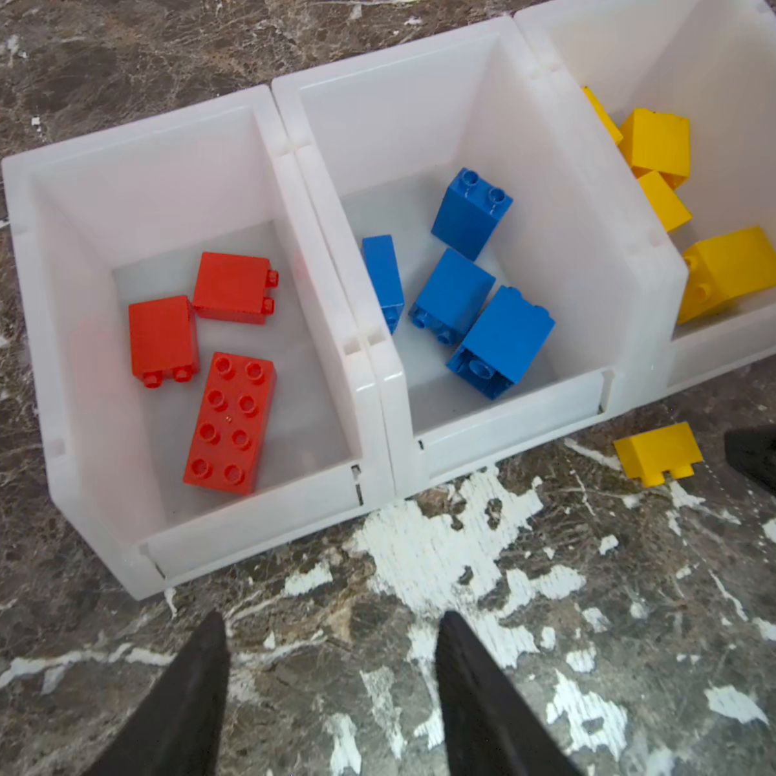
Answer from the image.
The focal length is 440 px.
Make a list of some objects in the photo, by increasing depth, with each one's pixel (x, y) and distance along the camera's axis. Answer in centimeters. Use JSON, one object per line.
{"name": "blue toy brick", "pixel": [500, 347], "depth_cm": 21.2}
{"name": "red toy brick", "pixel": [227, 440], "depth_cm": 21.5}
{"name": "yellow toy brick", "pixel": [674, 449], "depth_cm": 21.9}
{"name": "white plastic bin", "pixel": [102, 222], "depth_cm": 22.3}
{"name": "blue toy brick", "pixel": [379, 257], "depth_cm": 22.4}
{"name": "blue toy brick", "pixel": [471, 209], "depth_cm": 22.9}
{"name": "yellow toy brick", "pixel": [668, 209], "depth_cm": 23.0}
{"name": "red toy brick", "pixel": [163, 341], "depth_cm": 23.1}
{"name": "blue toy brick", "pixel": [451, 300], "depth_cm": 23.4}
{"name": "white plastic bin", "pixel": [379, 138], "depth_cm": 23.7}
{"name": "red toy brick", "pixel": [231, 288], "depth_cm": 23.9}
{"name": "yellow toy brick", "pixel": [651, 141], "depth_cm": 24.4}

